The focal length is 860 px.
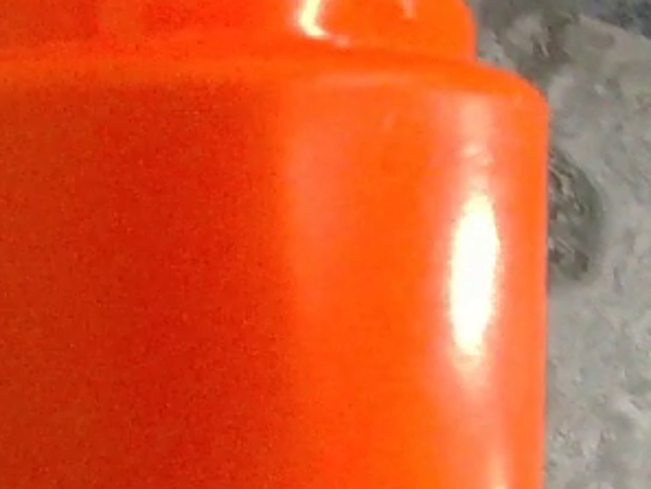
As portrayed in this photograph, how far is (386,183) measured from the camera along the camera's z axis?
5.0 cm

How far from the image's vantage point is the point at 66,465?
0.046 metres

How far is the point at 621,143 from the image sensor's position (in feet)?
1.630

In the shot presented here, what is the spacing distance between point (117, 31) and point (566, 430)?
0.342 m

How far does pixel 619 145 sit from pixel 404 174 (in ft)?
1.549

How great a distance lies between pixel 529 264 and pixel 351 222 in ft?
0.054

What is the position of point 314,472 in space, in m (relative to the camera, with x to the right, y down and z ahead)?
(-0.001, 0.013, 0.048)

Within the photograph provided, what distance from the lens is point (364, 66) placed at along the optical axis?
0.050 meters

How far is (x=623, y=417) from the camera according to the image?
0.372 meters

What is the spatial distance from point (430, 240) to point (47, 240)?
0.86 inches

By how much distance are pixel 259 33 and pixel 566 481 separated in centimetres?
32.8

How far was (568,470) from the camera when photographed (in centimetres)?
34.9

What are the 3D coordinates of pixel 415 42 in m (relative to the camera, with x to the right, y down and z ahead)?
(0.006, -0.013, 0.058)

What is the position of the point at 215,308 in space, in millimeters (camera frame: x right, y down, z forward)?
(-6, 3, 46)

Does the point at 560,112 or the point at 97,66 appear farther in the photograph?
the point at 560,112

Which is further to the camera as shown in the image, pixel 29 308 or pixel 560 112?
pixel 560 112

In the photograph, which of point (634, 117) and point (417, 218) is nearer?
point (417, 218)

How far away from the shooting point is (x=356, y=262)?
0.160 feet

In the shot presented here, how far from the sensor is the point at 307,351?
0.048m

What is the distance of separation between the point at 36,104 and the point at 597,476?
0.343 m

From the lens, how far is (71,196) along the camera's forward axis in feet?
0.147
